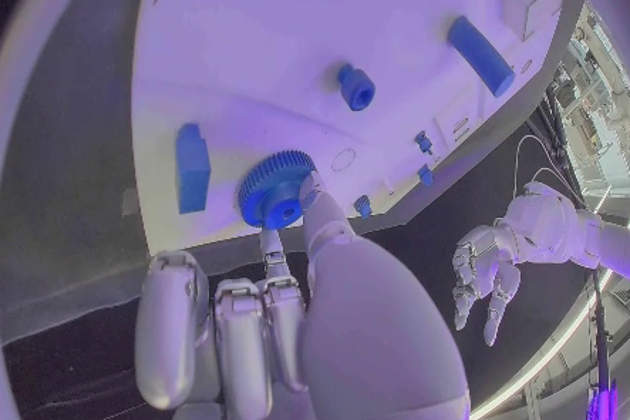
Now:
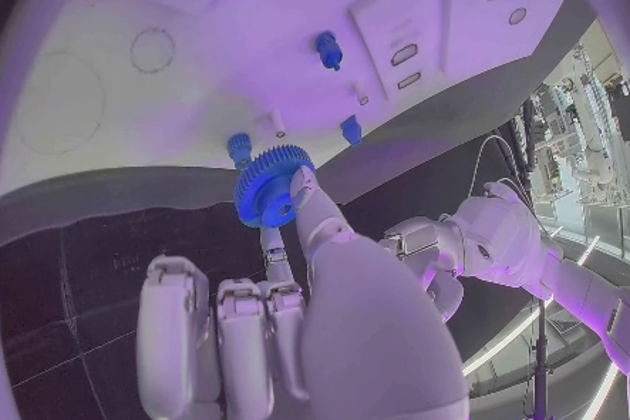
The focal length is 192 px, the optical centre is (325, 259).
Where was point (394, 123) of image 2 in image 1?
[449, 156]
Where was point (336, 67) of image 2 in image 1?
[429, 151]
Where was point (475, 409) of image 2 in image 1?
[547, 408]
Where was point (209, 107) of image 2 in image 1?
[353, 183]
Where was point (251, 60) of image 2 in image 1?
[382, 154]
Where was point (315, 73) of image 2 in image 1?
[410, 150]
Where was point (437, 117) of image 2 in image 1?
[478, 138]
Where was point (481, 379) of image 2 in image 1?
[552, 375]
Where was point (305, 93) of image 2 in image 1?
[402, 162]
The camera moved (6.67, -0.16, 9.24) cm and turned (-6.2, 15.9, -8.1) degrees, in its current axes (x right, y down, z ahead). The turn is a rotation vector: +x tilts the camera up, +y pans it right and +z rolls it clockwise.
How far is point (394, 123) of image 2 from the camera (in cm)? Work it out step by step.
In image 1: (449, 156)
Lens distortion: too large to triangulate
Depth: about 24.8 cm
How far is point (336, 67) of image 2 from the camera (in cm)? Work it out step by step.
In image 1: (429, 151)
Lens distortion: too large to triangulate
Depth: about 9.9 cm
